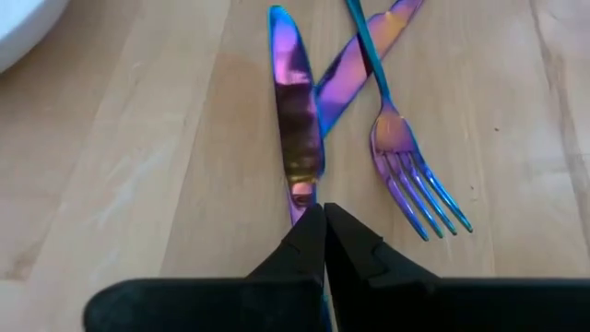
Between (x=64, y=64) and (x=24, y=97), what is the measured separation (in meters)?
0.023

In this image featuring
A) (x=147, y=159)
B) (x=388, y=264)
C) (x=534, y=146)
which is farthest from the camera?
(x=534, y=146)

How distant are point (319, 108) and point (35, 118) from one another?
127 mm

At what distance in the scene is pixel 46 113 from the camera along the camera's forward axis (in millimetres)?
131

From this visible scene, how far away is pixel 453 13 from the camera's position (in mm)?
183

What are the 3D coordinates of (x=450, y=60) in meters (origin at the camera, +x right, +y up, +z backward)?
(0.087, 0.062, -0.169)

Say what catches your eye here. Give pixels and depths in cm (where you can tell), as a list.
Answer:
- purple-pink iridescent knife [297, 111]
- fork [410, 171]: 13.9 cm

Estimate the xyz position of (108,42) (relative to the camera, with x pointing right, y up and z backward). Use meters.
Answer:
(-0.095, 0.063, -0.148)

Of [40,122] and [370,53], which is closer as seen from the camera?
[40,122]

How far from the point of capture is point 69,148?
4.99 inches

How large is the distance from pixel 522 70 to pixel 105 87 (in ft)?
0.738

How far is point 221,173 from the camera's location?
0.131 meters

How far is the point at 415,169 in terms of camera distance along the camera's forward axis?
140 mm

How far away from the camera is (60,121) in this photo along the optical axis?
131 millimetres

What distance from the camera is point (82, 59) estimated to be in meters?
0.143

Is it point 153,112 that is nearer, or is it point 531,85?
point 153,112

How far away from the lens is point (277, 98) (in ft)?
0.476

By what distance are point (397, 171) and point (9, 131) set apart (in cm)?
17.1
